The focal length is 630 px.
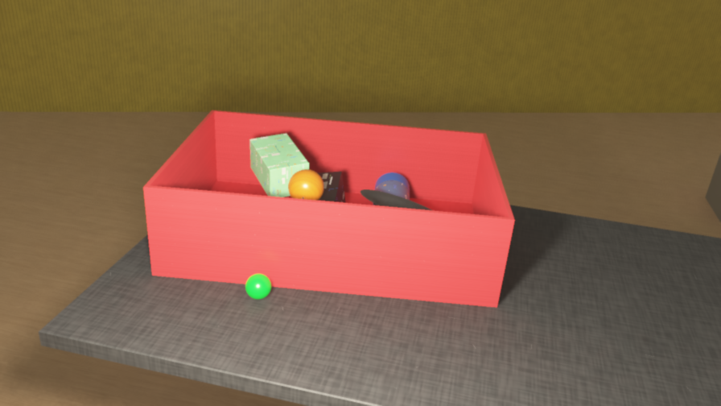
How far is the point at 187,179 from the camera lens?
121.6 cm

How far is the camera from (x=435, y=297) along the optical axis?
3.521ft

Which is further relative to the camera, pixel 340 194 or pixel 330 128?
pixel 330 128

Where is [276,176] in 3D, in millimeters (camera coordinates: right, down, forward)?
(-155, -48, 1152)

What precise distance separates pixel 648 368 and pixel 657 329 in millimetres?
114

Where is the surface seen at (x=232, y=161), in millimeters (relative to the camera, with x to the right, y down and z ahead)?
(-289, -94, 1416)

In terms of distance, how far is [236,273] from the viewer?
1.078m

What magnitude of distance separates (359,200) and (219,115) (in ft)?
1.180

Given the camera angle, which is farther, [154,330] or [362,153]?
[362,153]

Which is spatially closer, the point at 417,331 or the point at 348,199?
the point at 417,331

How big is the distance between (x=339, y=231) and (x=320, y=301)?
0.415 ft

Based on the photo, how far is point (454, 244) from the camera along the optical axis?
1.024 m

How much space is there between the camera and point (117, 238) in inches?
100.28

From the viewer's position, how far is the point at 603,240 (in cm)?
131.4

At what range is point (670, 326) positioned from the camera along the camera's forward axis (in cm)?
105.7

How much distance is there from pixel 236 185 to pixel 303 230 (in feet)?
1.460

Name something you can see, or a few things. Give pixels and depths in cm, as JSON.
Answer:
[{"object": "ball", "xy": [258, 286], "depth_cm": 102.4}, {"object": "box", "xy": [275, 163], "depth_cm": 115.9}]

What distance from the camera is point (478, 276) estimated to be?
1049 millimetres
